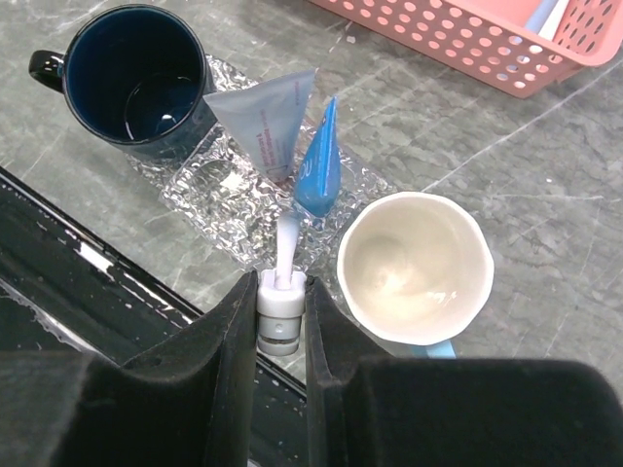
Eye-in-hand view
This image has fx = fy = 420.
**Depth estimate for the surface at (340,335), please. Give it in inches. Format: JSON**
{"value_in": 3.6}

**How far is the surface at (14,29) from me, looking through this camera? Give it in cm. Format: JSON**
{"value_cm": 34.3}

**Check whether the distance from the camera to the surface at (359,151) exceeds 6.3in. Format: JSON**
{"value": true}

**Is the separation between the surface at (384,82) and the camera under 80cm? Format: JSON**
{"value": true}

